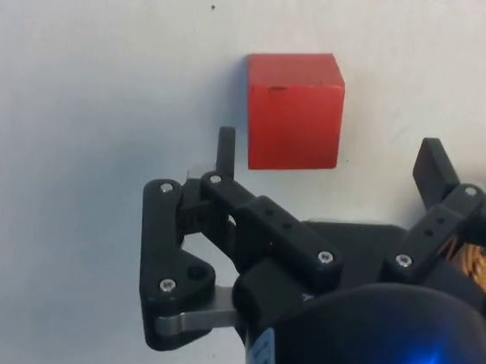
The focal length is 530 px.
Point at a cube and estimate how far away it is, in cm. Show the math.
Location: (294, 110)
Edge pixels: (296, 54), (296, 169)
Size in pixels = 169 - 54 = 115 px
Real size ≈ 6.6 cm
Distance from the camera = focal length * real size / size in pixels = 530 * 6.6 / 115 = 30.4 cm
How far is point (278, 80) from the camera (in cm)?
27.5
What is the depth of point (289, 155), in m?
0.293
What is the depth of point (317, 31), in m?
0.302
